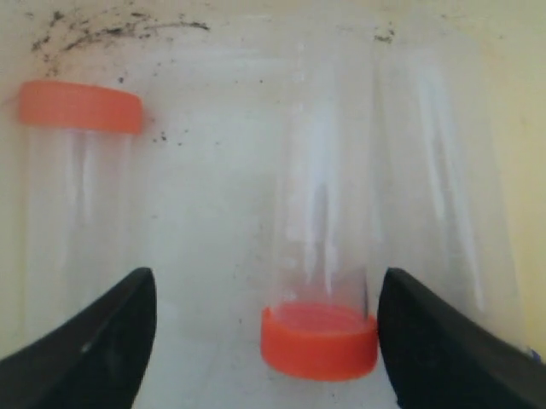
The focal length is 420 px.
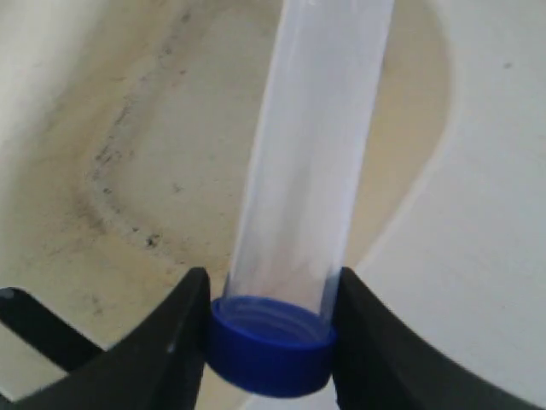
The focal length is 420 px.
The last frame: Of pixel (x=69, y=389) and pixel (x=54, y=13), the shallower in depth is pixel (x=69, y=389).
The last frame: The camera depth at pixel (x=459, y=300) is 29 centimetres.
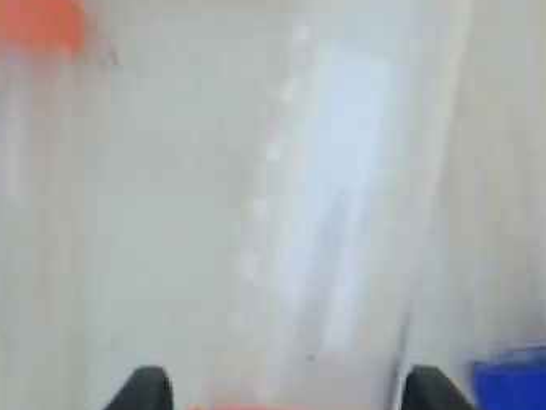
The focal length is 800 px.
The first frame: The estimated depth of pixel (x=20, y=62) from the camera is 12 centimetres.
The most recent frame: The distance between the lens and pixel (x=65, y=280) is 19 centimetres.
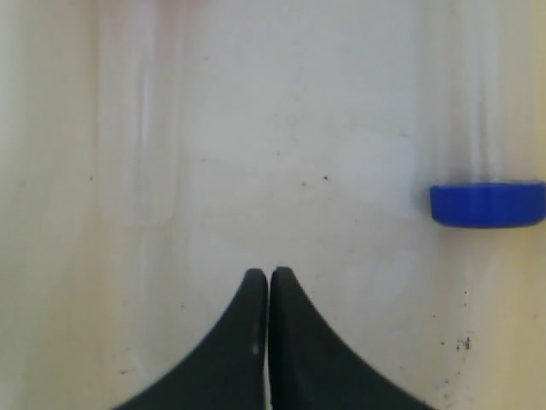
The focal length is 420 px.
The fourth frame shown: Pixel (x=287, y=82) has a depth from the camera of 16 centimetres.
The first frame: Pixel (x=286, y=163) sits 14 centimetres from the camera.
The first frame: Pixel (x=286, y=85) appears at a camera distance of 14 centimetres.
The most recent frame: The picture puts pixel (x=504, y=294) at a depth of 15 centimetres.
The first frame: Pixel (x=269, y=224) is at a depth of 14 centimetres.
